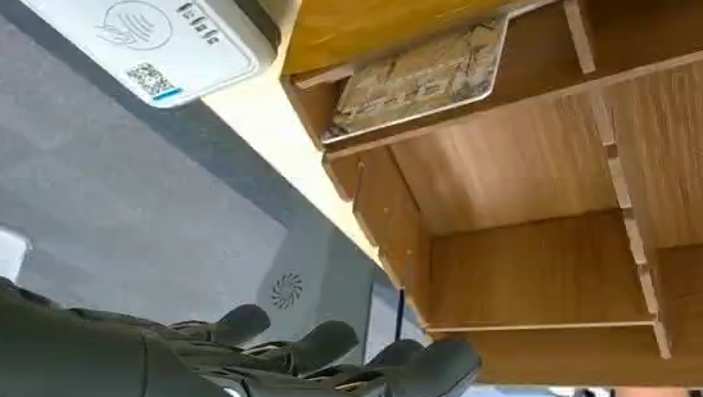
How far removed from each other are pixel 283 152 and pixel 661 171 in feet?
0.723

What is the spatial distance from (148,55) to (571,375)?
0.796ft

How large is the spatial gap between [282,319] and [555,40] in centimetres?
115.0

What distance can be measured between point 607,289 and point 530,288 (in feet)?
0.102

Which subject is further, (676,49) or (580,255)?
(580,255)

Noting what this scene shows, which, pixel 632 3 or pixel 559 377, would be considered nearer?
pixel 632 3

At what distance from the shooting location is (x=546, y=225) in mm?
264

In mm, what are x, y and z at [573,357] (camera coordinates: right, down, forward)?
(98, 71, 249)

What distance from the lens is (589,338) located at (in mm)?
250

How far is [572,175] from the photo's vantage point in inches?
9.75

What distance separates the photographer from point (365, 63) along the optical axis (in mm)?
194

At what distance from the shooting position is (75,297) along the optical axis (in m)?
3.371

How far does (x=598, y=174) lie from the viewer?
24.4 centimetres

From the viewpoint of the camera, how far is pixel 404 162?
0.272 meters

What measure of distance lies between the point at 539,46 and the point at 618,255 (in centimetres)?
10.2

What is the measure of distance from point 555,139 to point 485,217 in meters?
0.053

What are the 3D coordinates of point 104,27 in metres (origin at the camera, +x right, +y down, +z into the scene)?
(-0.113, -0.078, 0.250)

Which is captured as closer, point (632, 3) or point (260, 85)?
point (632, 3)

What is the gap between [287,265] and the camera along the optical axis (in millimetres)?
1343

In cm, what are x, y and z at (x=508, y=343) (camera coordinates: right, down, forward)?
(7.4, 7.0, 26.8)

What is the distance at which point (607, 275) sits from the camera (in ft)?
0.774
